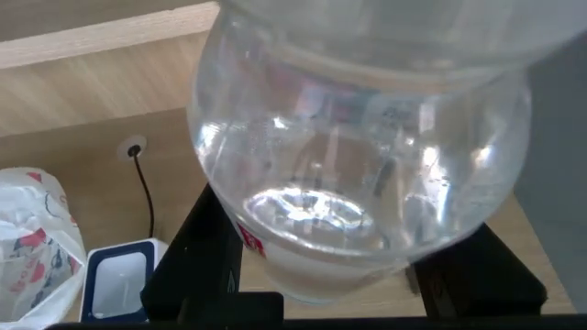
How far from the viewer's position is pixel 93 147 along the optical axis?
576mm

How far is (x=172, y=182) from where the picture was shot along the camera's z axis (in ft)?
1.62

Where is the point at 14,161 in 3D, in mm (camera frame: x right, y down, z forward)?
(-561, -8, 597)

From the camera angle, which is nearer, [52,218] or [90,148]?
[52,218]

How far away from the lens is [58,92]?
0.54 metres

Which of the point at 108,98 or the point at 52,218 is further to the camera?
the point at 108,98

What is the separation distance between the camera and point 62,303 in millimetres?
359

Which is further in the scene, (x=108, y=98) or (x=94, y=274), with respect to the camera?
(x=108, y=98)

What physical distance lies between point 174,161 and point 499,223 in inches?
19.54

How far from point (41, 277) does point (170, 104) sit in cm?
34.3

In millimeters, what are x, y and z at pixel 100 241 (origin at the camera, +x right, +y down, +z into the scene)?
(-291, 116, 449)

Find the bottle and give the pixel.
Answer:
(366, 157)

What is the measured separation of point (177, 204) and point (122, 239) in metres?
0.09

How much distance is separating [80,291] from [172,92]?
349 millimetres

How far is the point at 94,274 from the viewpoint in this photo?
360 millimetres

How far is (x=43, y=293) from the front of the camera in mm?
419

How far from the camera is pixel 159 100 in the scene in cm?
56.5

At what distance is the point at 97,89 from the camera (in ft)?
1.77
